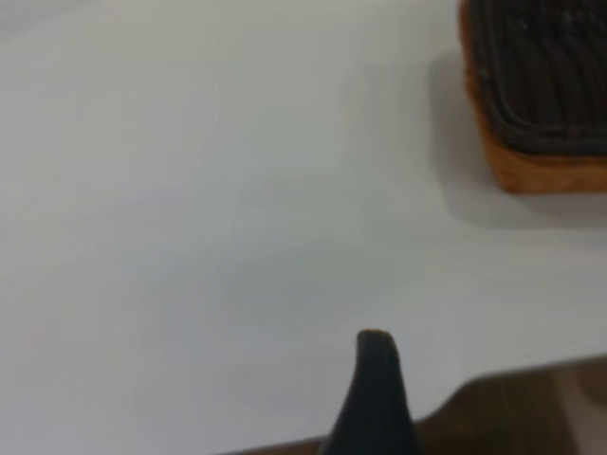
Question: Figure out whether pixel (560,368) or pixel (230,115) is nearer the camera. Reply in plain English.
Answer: Looking at pixel (230,115) and pixel (560,368), the camera sits closer to pixel (560,368).

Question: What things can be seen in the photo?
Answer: A white table, an orange-brown container, a black ribbed item inside it, and a dark gripper finger.

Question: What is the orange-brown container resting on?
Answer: a white tabletop

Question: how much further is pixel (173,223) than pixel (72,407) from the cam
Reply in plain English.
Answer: The extra depth of pixel (173,223) over pixel (72,407) is 6.9 cm.

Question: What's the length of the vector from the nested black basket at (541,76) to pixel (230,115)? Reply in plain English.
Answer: Pixel (230,115) lies at a distance from the nested black basket at (541,76) of about 29.5 cm.

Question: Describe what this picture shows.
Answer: A blurry view of a mostly bare white tabletop, with a black ribbed item inside an orange-brown container at the upper right and a dark gripper finger at the bottom.

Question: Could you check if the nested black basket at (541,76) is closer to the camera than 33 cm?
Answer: No.

